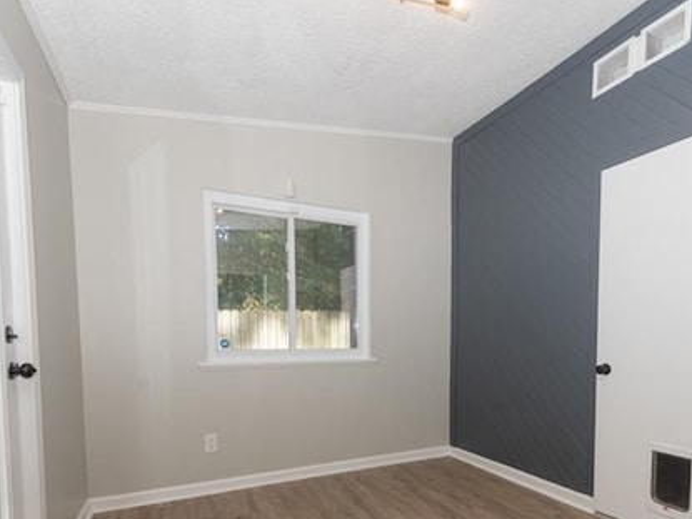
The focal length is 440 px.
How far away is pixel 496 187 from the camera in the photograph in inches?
127

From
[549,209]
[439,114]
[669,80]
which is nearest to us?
[669,80]

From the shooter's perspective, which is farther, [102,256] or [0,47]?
[102,256]

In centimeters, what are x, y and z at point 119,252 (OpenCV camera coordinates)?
(-149, -5, 323)

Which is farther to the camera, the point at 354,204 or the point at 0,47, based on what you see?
the point at 354,204

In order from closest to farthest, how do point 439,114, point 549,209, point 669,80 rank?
1. point 669,80
2. point 549,209
3. point 439,114

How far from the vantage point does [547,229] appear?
2743 mm

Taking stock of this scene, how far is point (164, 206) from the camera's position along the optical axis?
330 centimetres

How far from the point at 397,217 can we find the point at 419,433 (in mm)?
1831

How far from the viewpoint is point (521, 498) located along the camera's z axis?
2750mm

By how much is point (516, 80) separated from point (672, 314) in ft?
5.73

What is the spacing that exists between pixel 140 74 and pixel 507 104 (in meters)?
2.41

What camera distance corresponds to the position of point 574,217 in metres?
2.53

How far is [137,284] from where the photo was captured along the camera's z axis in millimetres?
3260

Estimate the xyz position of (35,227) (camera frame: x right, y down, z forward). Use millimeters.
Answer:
(-1414, -154, 2296)

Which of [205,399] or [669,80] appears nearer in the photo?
[669,80]

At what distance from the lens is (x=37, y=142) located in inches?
94.7

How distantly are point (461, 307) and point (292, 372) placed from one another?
1466 mm

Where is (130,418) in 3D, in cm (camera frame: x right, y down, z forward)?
(-140, 106, 323)

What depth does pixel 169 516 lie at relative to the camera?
2.99 metres

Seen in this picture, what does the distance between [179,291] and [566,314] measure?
2.65 m

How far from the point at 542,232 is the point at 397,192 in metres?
1.32

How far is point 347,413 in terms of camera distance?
3545 millimetres
